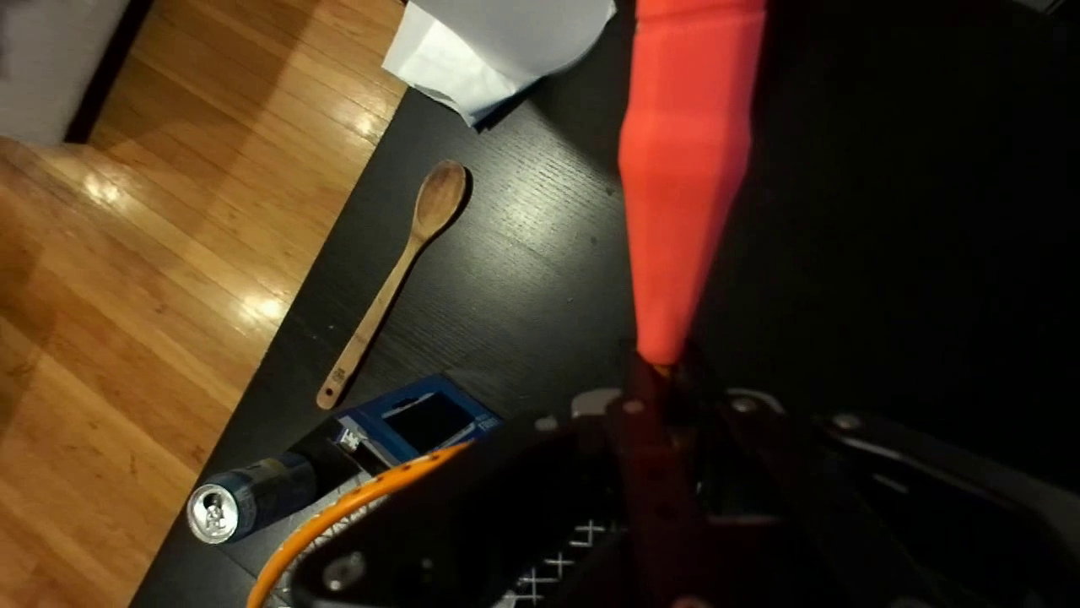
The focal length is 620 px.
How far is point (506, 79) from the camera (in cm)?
60.8
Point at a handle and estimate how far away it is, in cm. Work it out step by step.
Pixel: (354, 351)
Edges: (321, 408), (417, 240)
Apparent span = √((417 − 321)² + (408 − 240)²) = 193 px
Real span ≈ 20.8 cm
Depth = focal length × real span / apparent span = 620 × 20.8 / 193 = 66.8 cm
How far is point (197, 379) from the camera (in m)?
1.560
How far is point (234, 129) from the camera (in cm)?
154.2
